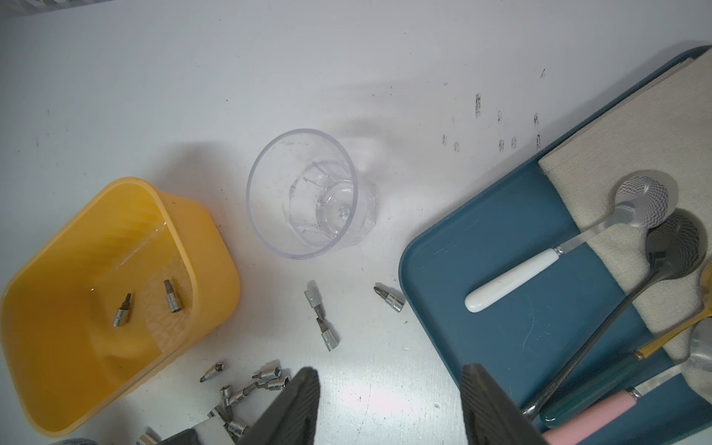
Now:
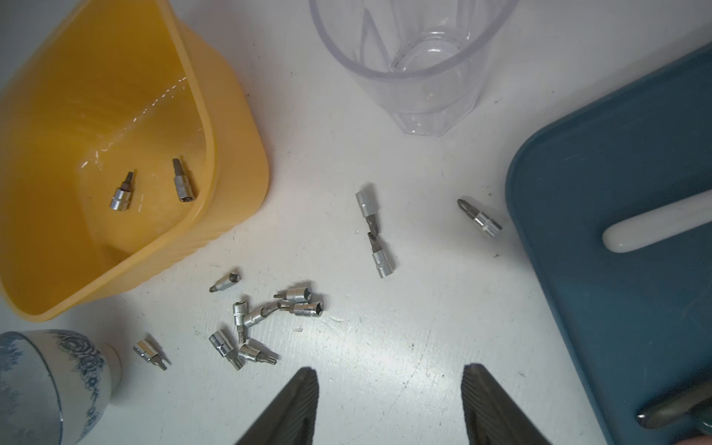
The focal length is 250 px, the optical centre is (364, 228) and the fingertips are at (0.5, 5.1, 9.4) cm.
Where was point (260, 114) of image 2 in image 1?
[230, 238]
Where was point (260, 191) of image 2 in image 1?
[235, 296]
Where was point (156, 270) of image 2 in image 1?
[154, 372]
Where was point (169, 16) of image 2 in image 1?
[156, 195]
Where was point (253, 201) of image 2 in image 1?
[230, 304]
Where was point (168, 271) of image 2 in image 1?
[164, 370]
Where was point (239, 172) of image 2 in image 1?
[216, 285]
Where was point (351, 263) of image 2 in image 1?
[307, 341]
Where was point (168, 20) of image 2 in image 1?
[155, 197]
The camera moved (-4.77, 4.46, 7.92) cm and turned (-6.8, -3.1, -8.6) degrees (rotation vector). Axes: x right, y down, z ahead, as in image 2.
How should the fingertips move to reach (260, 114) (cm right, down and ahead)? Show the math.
Same point in image 1: (230, 238)
Lens distortion: small, but non-square pixels can throw off triangulation
Depth by eye: about 21.2 cm
Right of the camera: about -8.9 cm
Down from the camera: about -9.1 cm
Offset = (right, down, depth) - fingertips = (-8.9, -9.1, 21.2) - (0.5, 5.1, 9.4) = (-9.4, -14.2, 11.8) cm
If I closed now, would that point be between the fingertips? no
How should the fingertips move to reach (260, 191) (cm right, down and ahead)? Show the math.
Same point in image 1: (235, 296)
Lens distortion: small, but non-square pixels can throw off triangulation
Depth by eye: about 19.4 cm
Right of the camera: about -8.1 cm
Down from the camera: about -2.7 cm
Offset = (right, down, depth) - fingertips = (-8.1, -2.7, 19.4) - (0.5, 5.1, 9.4) = (-8.6, -7.8, 10.0) cm
If I closed now, would that point be between the fingertips? no
